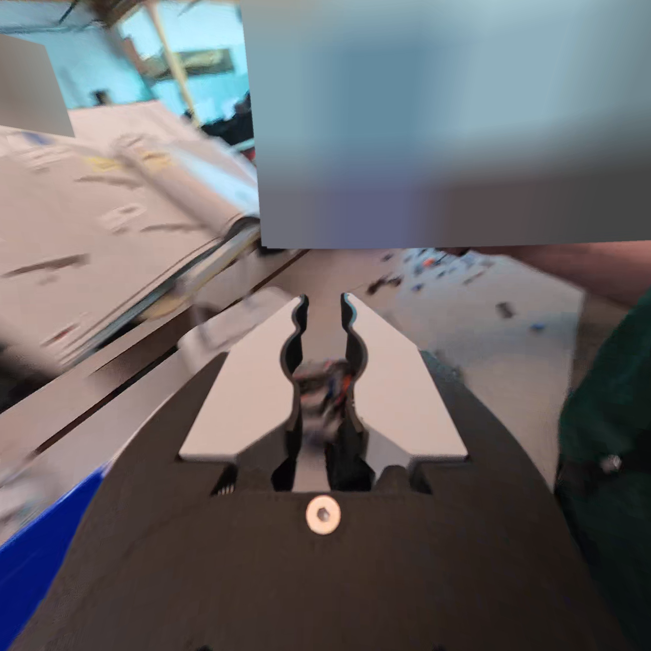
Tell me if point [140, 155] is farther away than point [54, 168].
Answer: Yes
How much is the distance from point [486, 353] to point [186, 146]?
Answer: 60 cm
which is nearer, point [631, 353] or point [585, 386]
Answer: Point [631, 353]
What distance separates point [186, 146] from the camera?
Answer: 48 cm
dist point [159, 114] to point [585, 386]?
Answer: 76 cm
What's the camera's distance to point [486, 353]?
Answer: 39 cm
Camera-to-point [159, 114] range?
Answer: 50 cm
